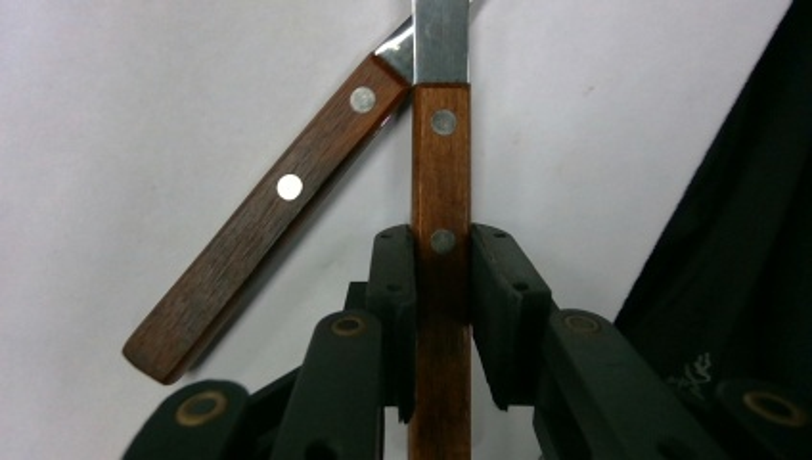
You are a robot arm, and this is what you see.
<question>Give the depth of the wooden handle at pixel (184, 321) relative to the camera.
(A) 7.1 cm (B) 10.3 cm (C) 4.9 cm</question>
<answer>(B)</answer>
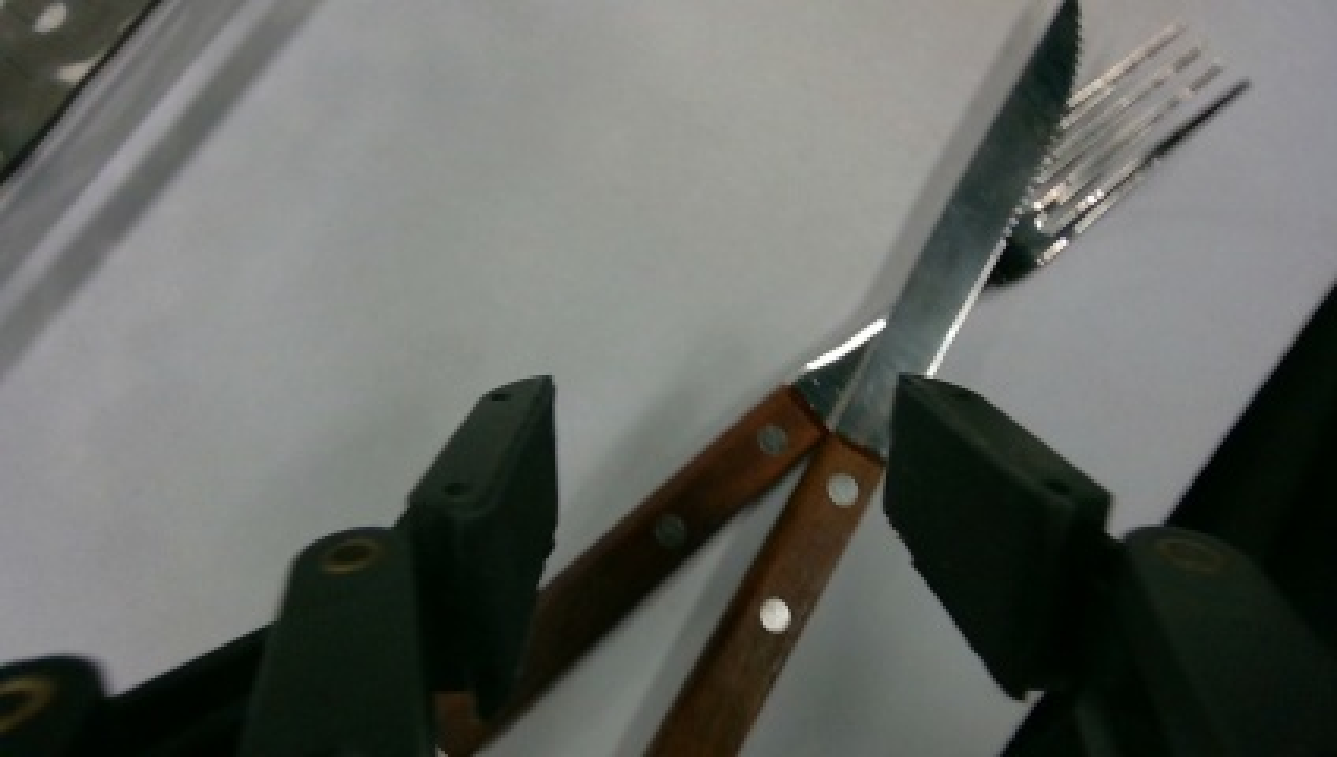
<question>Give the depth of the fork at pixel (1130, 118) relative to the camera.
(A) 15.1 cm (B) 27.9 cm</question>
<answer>(A)</answer>
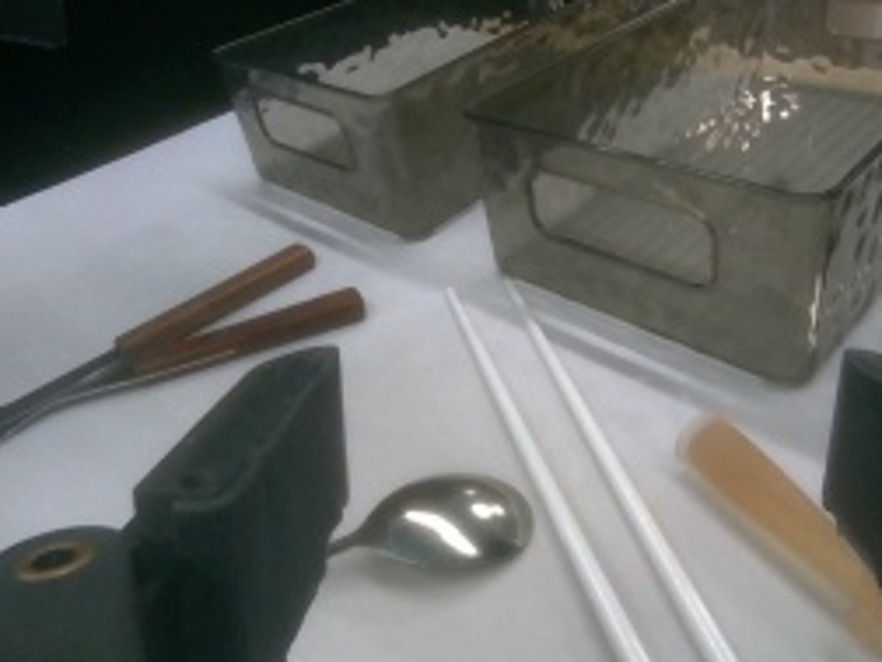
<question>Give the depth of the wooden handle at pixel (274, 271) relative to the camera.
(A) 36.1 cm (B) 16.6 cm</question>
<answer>(A)</answer>
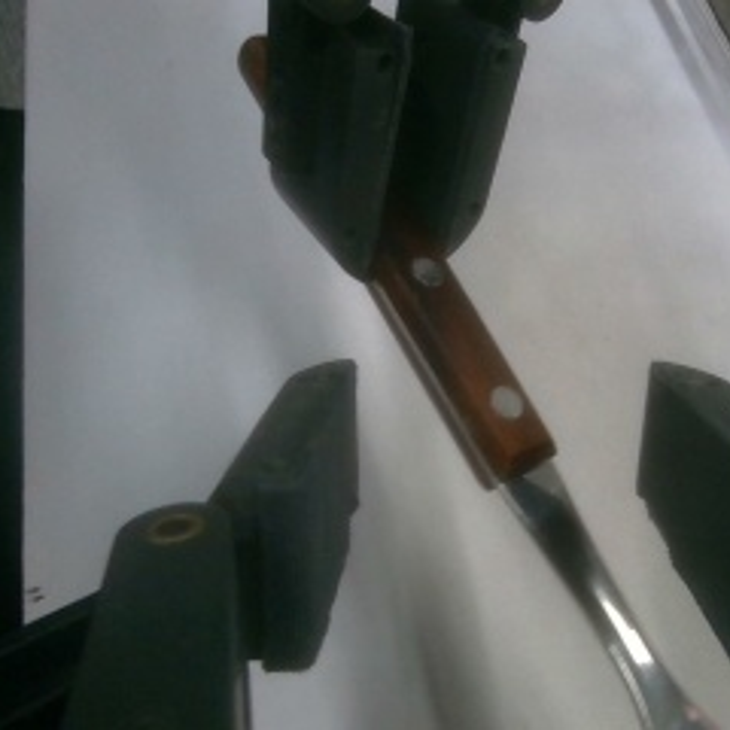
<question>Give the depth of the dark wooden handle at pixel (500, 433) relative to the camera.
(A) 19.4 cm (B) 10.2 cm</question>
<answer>(B)</answer>
